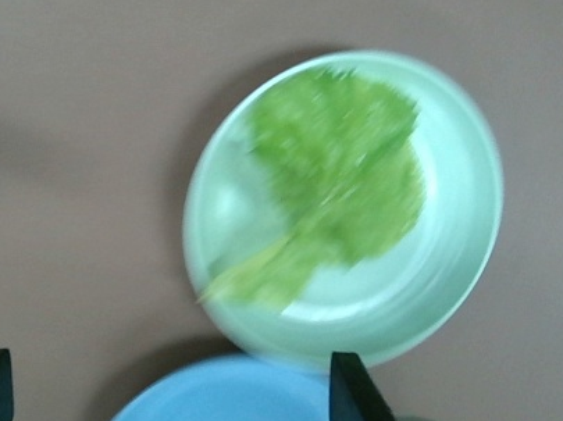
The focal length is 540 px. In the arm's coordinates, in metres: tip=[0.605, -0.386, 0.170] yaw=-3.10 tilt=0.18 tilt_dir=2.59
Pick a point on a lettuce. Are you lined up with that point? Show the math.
Lettuce: pixel (331, 131)
Where the gripper would land: (146, 227)
Offset right in the picture: about 0.112 m
Offset up in the picture: about 0.058 m
Picture right, in the arm's axes = (cos(yaw), sin(yaw)) = (cos(-3.10), sin(-3.10)) = (-0.999, -0.042)
Picture up, in the arm's axes = (-sin(yaw), cos(yaw)) = (0.042, -0.999)
Move = offset right * picture right + offset up * picture up = 0.112 * (-0.999, -0.042) + 0.058 * (0.042, -0.999) = (-0.109, -0.063) m
New position = tip + move = (0.605, -0.386) + (-0.109, -0.063) = (0.496, -0.449) m
Length of the move = sqrt((-0.109)^2 + (-0.063)^2) = 0.126 m
Lined up (within 0.02 m)? 0.126 >= 0.02, so no
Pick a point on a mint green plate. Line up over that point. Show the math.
Mint green plate: pixel (377, 307)
Where the gripper would land: (146, 227)
Offset right in the picture: about 0.152 m
Offset up in the picture: about -0.062 m
Picture right, in the arm's axes = (cos(yaw), sin(yaw)) = (cos(-3.10), sin(-3.10)) = (-0.999, -0.042)
Picture up, in the arm's axes = (-sin(yaw), cos(yaw)) = (0.042, -0.999)
Move = offset right * picture right + offset up * picture up = 0.152 * (-0.999, -0.042) + (-0.062) * (0.042, -0.999) = (-0.154, 0.056) m
New position = tip + move = (0.605, -0.386) + (-0.154, 0.056) = (0.451, -0.330) m
Length of the move = sqrt((-0.154)^2 + 0.056^2) = 0.164 m
Lined up already (within 0.02 m)? 0.164 >= 0.02, so no
